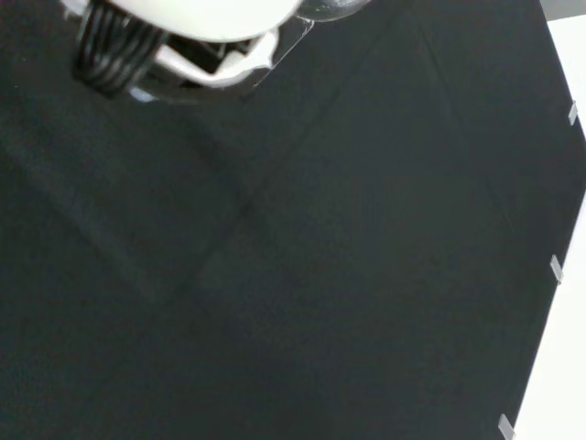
> How much distance separates the camera from the spot at pixel (352, 173), in mm? Just the number.
501
> Figure out whether the spot at pixel (182, 345) or the spot at pixel (41, 254) is nearer the camera.
spot at pixel (41, 254)
> How much distance separates the camera from the spot at pixel (80, 277), in mm? Just the number.
315
> Compute the depth of the spot at pixel (367, 203) in camera coordinates. (Unit: mm) Just the number.
515
